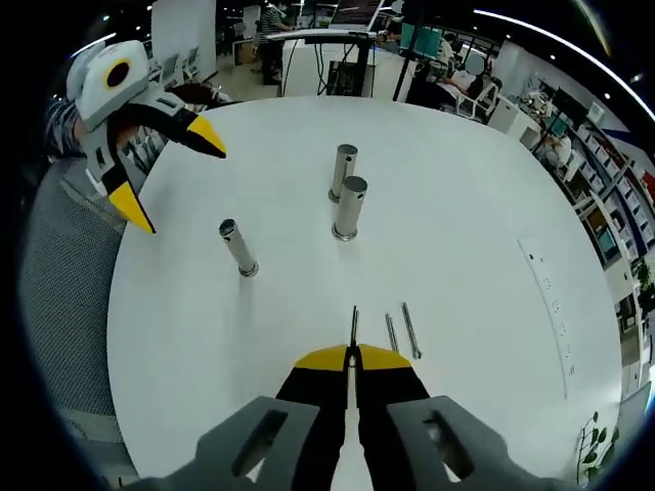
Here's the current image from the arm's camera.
> How far back from the lens is pixel (x=461, y=348)? Answer in a sentence.
Pixel (x=461, y=348) sits about 0.171 m away.
> what is distance of pixel (x=243, y=252) to the camera
Answer in a sentence.
I'd say 0.154 m.
> How much distance separates the camera from pixel (x=380, y=175)? Tell me briefly.
About 0.276 m from the camera.
> which is nearer, pixel (x=312, y=154) or pixel (x=369, y=372)
Tell me briefly.
Going with pixel (x=369, y=372).
> Distance to pixel (x=326, y=207) exceeds distance to pixel (x=362, y=326) by how much? Tell me briefly.
About 0.061 m further away.
